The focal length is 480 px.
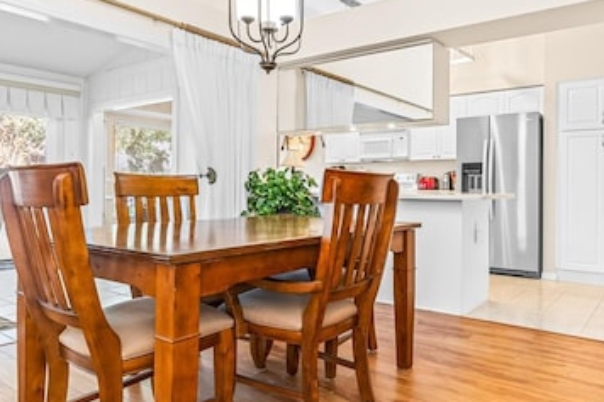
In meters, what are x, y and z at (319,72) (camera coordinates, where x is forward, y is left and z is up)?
(4.41, -0.19, 1.20)

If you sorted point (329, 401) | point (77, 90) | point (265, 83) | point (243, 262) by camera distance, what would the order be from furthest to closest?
point (77, 90)
point (265, 83)
point (329, 401)
point (243, 262)

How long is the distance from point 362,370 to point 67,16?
2728 mm

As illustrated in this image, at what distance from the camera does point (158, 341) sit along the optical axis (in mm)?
1395

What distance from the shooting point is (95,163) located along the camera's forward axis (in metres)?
6.28

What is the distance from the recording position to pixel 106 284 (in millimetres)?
4731

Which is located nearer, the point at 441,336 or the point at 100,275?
the point at 100,275

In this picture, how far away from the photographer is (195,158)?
3963mm

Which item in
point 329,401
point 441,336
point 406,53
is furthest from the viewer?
point 406,53

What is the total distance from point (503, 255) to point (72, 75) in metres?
5.69

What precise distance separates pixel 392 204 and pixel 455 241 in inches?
70.6

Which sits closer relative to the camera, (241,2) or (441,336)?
(241,2)

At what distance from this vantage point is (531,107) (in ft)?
16.3

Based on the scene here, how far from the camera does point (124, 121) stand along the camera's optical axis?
6.40m

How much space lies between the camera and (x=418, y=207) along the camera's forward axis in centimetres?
375

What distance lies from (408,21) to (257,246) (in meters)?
2.71

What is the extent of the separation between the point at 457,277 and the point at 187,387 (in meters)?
2.55

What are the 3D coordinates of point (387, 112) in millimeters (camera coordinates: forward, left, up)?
(4012, -748, 756)

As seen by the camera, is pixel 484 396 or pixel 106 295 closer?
pixel 484 396

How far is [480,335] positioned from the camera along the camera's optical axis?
2.98 metres

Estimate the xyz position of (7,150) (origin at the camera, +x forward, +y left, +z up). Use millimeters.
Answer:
(5961, 3401, 602)

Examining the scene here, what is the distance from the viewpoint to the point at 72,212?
4.40 ft

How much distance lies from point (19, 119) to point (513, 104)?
577 cm
